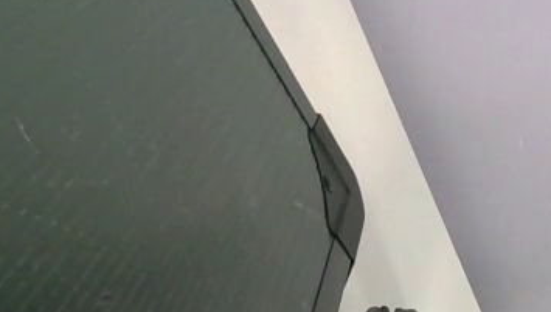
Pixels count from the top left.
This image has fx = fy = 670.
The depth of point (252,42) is 43.3 cm.
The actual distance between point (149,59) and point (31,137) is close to 9.2 cm.
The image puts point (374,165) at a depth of 54.6 cm.
